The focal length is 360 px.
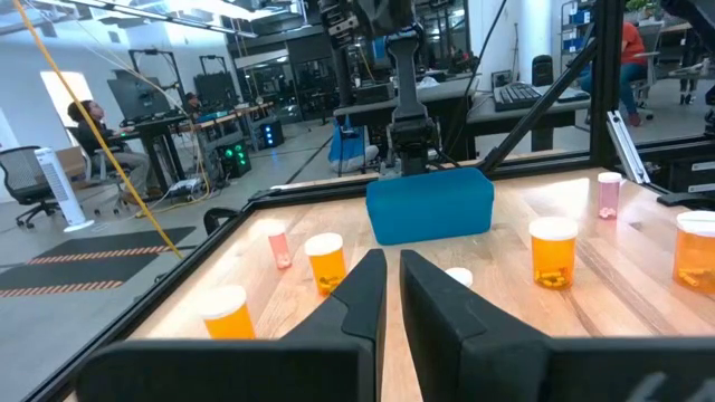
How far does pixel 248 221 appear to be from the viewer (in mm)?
738

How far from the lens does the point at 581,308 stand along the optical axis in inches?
13.51

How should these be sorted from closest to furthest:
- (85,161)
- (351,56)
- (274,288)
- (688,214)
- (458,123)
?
(688,214)
(274,288)
(458,123)
(351,56)
(85,161)

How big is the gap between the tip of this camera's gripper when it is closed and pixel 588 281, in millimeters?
361

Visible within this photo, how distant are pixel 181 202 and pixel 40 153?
1.386 m

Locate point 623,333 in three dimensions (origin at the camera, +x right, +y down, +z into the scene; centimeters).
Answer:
(22.4, 11.0, 30.5)

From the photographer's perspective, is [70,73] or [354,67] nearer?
[354,67]

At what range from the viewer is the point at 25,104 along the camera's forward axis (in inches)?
172.00

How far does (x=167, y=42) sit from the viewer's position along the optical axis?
15.480ft

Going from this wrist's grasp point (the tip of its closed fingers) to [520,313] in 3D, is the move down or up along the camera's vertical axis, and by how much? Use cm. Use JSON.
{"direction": "down", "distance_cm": 8.7}

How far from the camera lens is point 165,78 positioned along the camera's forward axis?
476.0cm

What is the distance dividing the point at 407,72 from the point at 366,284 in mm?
643

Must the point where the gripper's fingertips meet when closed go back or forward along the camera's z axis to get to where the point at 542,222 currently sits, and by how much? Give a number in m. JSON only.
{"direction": "forward", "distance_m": 0.275}

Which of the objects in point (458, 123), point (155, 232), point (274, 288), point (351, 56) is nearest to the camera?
point (274, 288)

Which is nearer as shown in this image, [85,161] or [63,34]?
[63,34]

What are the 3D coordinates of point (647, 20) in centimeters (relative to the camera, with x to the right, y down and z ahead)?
(330.9, -212.5, 413.2)

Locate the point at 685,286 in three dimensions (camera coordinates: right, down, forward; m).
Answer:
(0.314, 0.079, 0.346)

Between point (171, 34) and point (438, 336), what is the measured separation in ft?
18.876

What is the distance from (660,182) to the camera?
2.306 ft

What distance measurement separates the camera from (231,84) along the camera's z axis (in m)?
4.996

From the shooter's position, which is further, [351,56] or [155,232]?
[155,232]

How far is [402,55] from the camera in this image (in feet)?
2.037

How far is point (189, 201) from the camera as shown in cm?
422.9

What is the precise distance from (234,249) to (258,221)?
0.118 metres

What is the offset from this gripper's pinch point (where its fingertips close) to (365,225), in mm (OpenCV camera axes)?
(-1, 16, 517)

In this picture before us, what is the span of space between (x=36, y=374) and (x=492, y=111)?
2.315 m

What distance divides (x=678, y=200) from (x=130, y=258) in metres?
3.376
